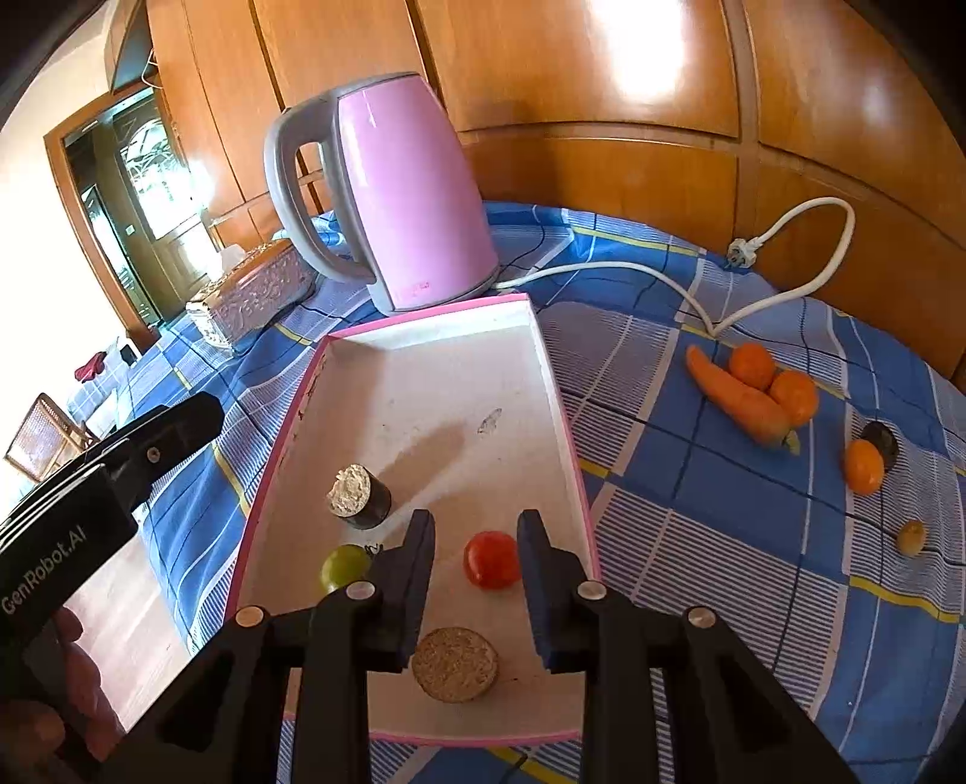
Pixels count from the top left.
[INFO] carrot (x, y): (737, 398)
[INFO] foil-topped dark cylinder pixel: (357, 495)
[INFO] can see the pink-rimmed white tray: True.
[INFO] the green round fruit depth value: 0.16m.
